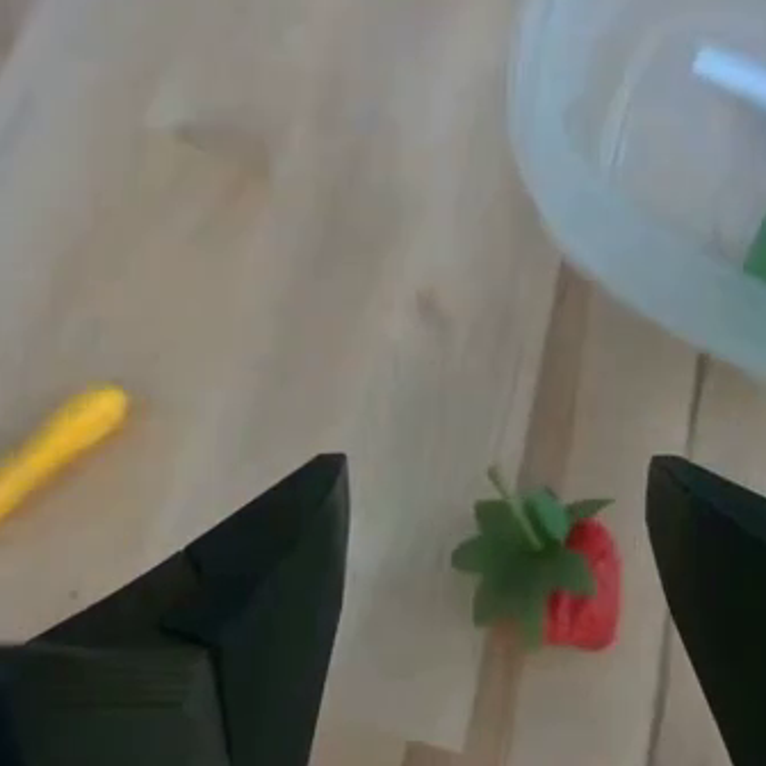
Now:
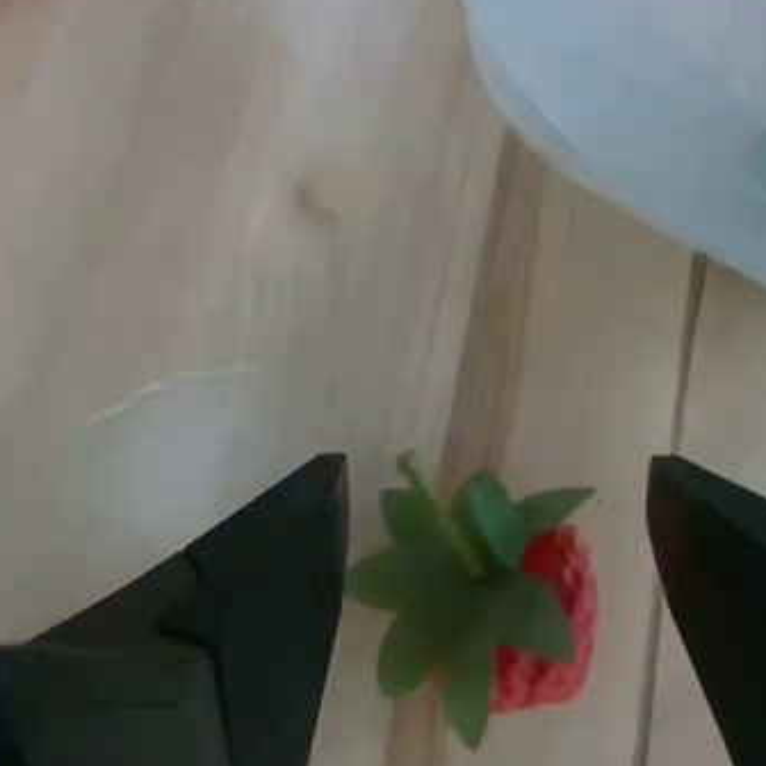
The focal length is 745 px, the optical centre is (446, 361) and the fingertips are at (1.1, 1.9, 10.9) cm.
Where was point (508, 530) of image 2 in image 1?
[558, 521]
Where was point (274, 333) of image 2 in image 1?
[407, 396]
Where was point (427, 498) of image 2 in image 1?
[507, 501]
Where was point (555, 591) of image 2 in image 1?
[589, 563]
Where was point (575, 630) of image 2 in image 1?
[604, 593]
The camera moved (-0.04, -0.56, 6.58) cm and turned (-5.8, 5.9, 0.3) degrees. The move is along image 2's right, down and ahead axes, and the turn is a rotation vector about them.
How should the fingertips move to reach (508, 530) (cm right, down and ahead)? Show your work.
In image 1: (558, 521)
Lens distortion: small
Without the rotation = (558, 521) rotated by (5.8, -5.9, -0.3) degrees = (480, 442)
Disparity in y = 442 - 530 = -88 px
Pixels from centre = 442 - 361 = 81 px
Depth = (focal length * move down - pixels from centre * move ahead) / disparity = (745 * (-0.56) - 81 * 6.58) / (-88) = (-417.2 - 532.98) / (-88) = -950.18 / (-88) = 10.8 cm
Right of the camera = (x - centre x) * depth / focal length = (508 - 446) * 10.8 / 745 = 0.9 cm
Down from the camera = (y - centre y) * depth / focal length = (530 - 361) * 10.8 / 745 = 2.4 cm
Offset = (right, down, depth) - fingertips = (0.9, 2.4, 10.8) - (1.1, 1.9, 10.9) = (-0.2, 0.5, -0.1) cm
Is that point where the fingertips would close? yes
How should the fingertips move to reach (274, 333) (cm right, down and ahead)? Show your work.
In image 1: (407, 396)
Lens distortion: small
Without the rotation = (407, 396) rotated by (5.8, -5.9, -0.3) degrees = (329, 321)
Disparity in x = 329 - 274 = 55 px
Pixels from centre = 329 - 446 = -117 px
Depth = (focal length * move right - pixels from centre * move ahead) / disparity = (745 * (-0.04) - (-117) * 6.58) / 55 = (-29.8 - (-769.86)) / 55 = 740.06 / 55 = 13.5 cm
Right of the camera = (x - centre x) * depth / focal length = (274 - 446) * 13.5 / 745 = -3.1 cm
Down from the camera = (y - centre y) * depth / focal length = (333 - 361) * 13.5 / 745 = -0.5 cm
Offset = (right, down, depth) - fingertips = (-3.1, -0.5, 13.5) - (1.1, 1.9, 10.9) = (-4.2, -2.4, 2.6) cm
Is that point where the fingertips would close? no
